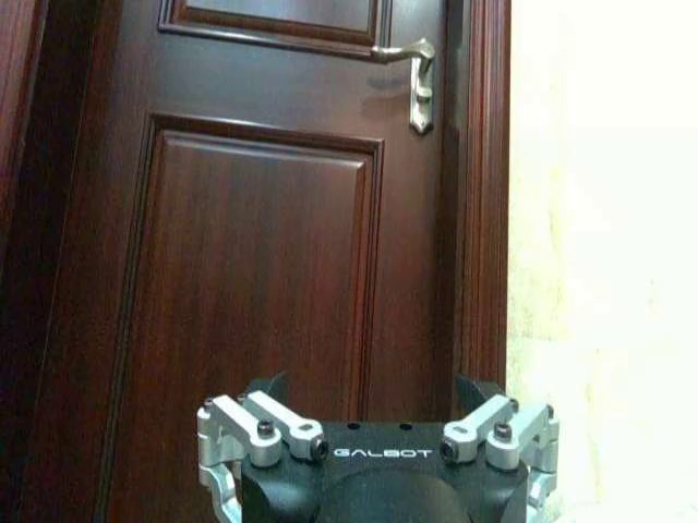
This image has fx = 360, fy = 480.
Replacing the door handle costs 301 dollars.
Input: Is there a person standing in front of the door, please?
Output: No, there is no person in view.
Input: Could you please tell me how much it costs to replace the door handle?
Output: 301 dollars
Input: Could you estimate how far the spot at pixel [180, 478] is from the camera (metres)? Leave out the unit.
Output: 0.609
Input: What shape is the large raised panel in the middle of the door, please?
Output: A rectangle
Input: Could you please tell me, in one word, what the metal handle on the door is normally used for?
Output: Opening
